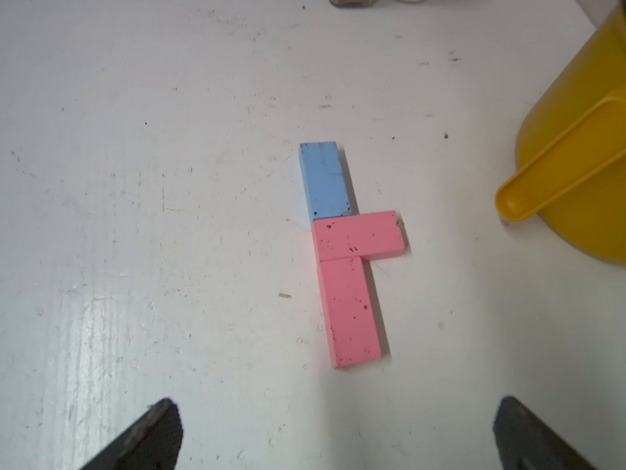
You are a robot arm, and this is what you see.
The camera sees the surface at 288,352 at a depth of 0.198 m.
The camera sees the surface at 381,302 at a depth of 0.213 m.
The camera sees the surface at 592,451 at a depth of 0.186 m.
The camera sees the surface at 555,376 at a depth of 0.202 m.
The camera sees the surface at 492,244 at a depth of 0.237 m.
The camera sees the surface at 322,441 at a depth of 0.180 m.
